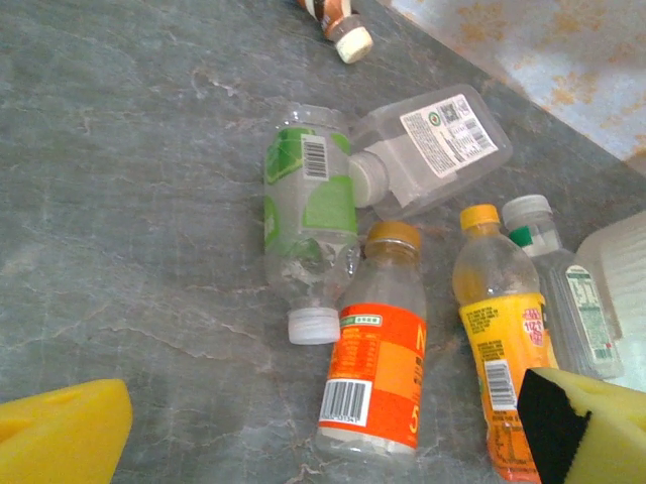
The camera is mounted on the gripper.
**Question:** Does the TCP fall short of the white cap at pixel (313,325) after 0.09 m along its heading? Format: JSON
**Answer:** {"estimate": true}

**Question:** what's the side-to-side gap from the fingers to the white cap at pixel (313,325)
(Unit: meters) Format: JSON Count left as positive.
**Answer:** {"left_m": 0.006}

